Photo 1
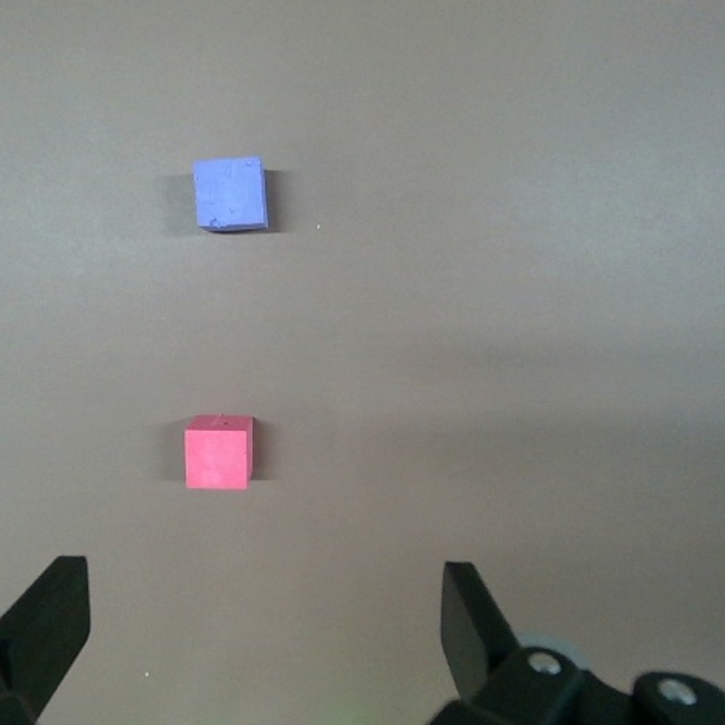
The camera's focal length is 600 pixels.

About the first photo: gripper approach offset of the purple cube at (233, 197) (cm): 39
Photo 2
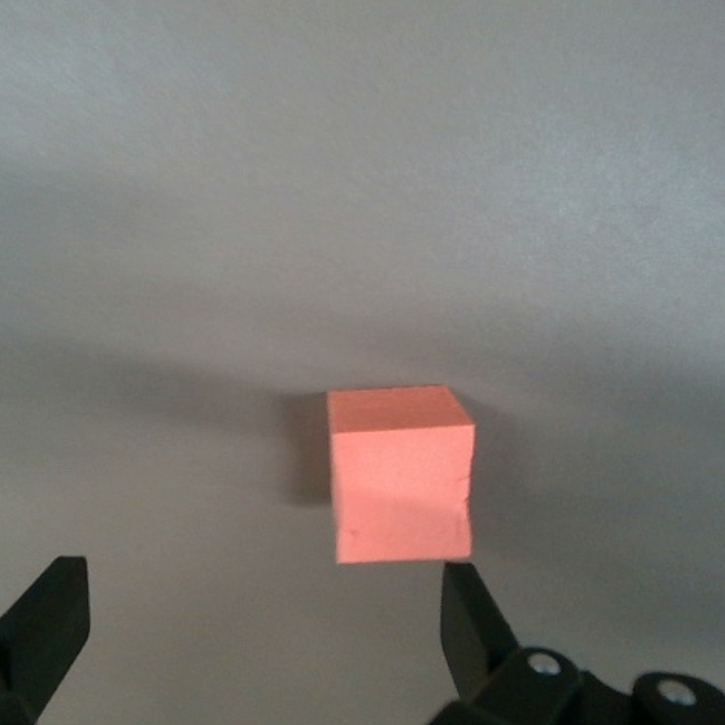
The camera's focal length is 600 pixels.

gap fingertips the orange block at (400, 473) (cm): 9
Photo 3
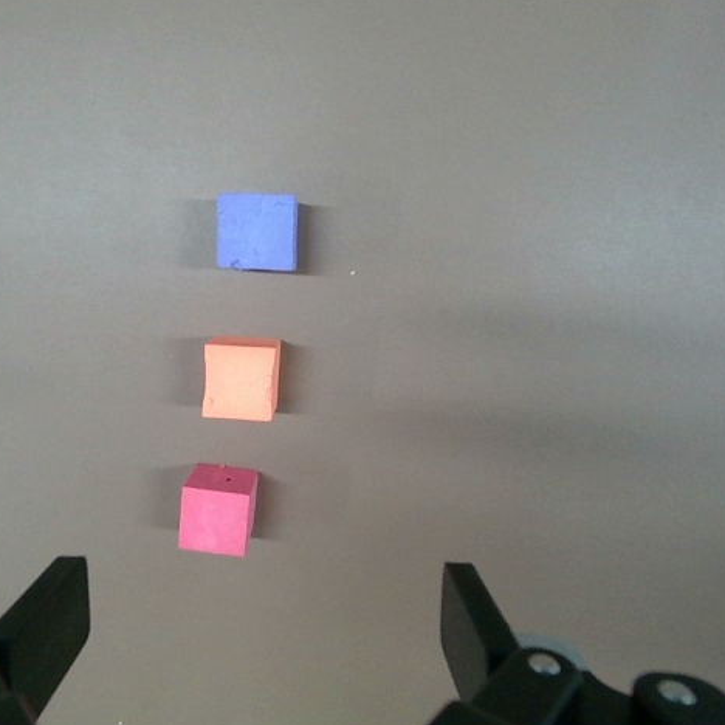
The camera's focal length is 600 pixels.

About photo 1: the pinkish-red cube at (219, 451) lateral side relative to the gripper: left
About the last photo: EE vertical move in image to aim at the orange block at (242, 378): up
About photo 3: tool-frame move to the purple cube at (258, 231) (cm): left by 3; up by 14; forward by 32
